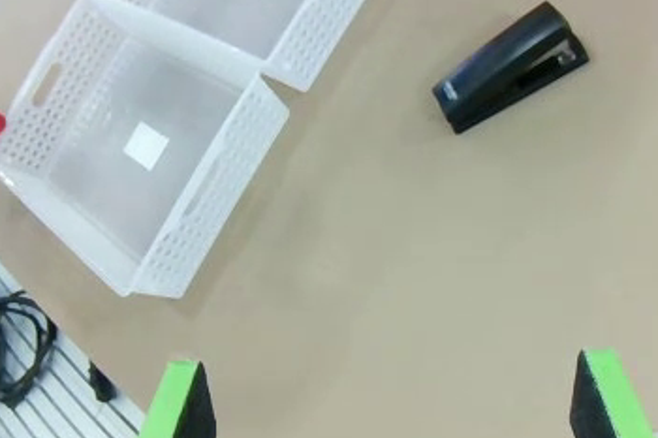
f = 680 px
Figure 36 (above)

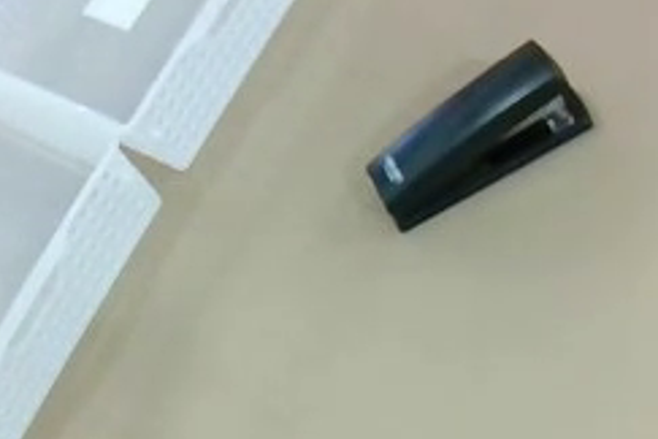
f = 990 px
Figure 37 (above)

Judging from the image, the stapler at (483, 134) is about 4.4 in long.
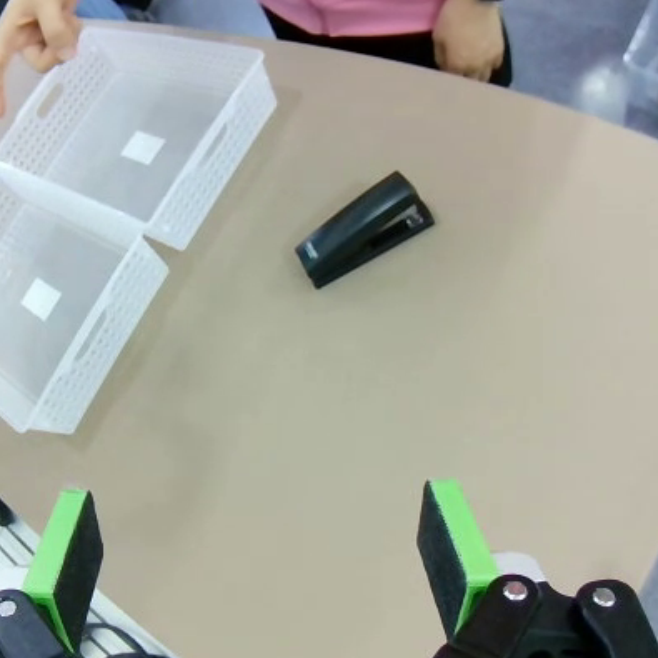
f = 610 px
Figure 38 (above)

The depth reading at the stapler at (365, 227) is 18.9 in.
